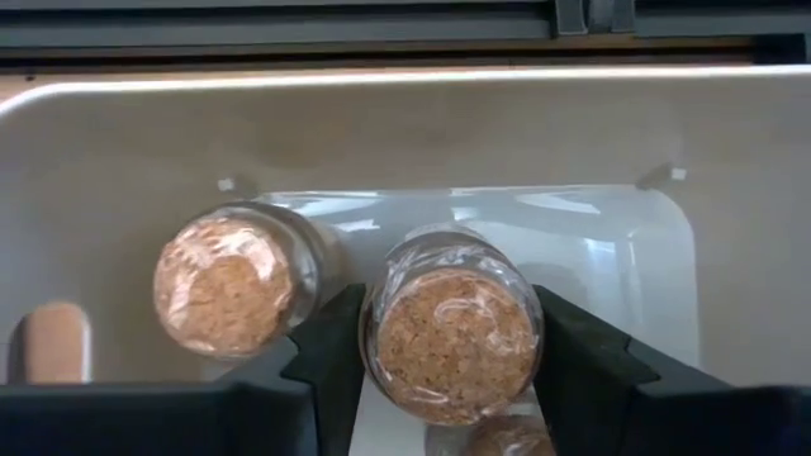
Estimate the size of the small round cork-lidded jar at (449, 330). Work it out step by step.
Physical size ≈ 3.8 cm
Endpoints: (387, 267), (516, 397)
Size in the image = √((516 - 387)² + (397 - 267)²) = 183 px
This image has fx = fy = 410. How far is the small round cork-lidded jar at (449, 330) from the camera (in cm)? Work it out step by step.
Distance from the camera = focal length · physical size / size in the image = 410 · 3.8 / 183 = 8.5 cm
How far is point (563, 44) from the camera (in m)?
0.138
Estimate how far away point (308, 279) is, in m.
0.093
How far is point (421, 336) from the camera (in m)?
0.080
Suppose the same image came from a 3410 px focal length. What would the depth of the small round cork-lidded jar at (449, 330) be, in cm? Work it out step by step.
Distance from the camera = focal length · physical size / size in the image = 3410 · 3.8 / 183 = 70.8 cm
